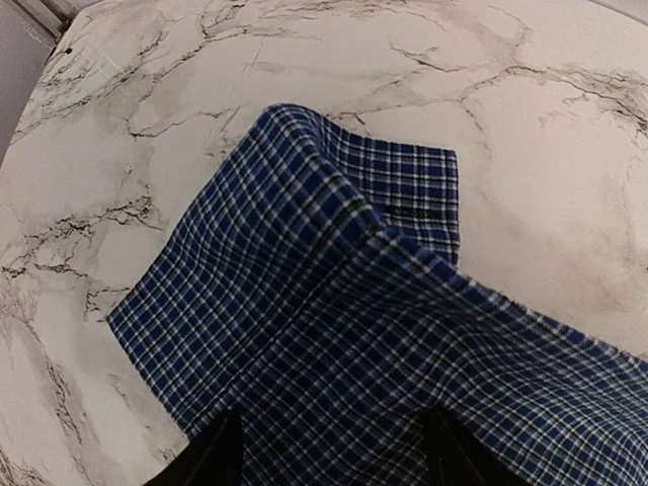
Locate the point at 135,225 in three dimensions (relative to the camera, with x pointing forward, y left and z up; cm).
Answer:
(12.6, 8.1, 1.0)

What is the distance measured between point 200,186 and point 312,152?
0.07m

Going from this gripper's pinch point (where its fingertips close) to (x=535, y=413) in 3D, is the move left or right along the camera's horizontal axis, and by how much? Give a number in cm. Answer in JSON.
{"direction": "right", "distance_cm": 6.0}

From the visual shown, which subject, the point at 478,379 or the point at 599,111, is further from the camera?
the point at 599,111

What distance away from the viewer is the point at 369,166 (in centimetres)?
10.7

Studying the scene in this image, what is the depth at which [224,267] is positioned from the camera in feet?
0.32

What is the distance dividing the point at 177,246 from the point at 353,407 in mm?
76

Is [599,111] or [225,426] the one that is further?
[599,111]

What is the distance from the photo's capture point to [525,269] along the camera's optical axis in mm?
101

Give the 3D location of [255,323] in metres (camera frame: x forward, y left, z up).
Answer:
(0.096, 0.022, -0.022)

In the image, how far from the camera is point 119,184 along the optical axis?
131 mm

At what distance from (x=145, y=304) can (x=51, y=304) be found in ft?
0.25

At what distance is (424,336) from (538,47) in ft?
0.45

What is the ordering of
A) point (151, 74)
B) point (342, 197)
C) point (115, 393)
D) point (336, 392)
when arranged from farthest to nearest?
point (151, 74) → point (115, 393) → point (336, 392) → point (342, 197)

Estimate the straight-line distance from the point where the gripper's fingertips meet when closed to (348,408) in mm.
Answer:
10

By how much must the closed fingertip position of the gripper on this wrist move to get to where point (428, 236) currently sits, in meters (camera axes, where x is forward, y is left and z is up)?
(0.013, -0.030, 0.057)

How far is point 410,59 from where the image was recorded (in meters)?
0.12

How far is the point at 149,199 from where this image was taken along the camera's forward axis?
0.13 metres

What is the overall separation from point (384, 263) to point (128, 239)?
0.362ft

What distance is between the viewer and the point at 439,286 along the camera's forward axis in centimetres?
6.8

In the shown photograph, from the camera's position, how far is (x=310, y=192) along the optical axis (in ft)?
0.24

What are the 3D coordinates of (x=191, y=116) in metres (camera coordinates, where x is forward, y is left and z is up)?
(0.132, 0.060, 0.057)

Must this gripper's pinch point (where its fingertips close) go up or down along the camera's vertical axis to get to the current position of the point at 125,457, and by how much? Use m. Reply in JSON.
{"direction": "down", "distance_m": 0.035}

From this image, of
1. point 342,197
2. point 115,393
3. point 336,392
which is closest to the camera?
point 342,197

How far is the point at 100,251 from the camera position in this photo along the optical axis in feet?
0.41

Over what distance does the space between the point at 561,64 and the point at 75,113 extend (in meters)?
0.25

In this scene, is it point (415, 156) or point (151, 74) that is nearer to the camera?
point (415, 156)
